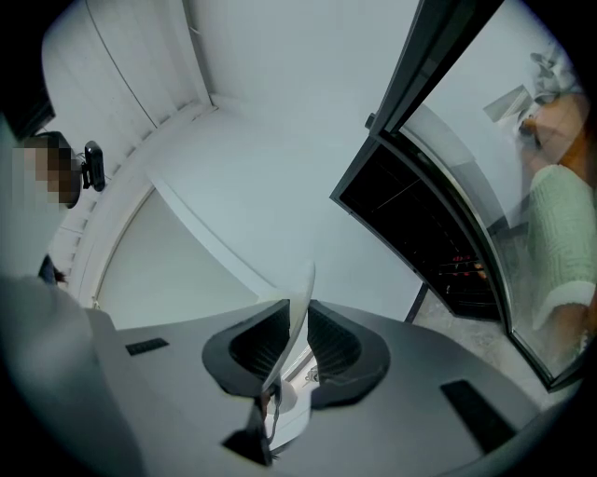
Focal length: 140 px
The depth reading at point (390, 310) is 72.9 cm.
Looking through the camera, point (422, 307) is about 74.7 cm away.
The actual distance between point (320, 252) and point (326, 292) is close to 22.1 cm.
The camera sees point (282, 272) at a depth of 74.7 cm.
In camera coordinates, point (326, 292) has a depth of 74.1 cm.
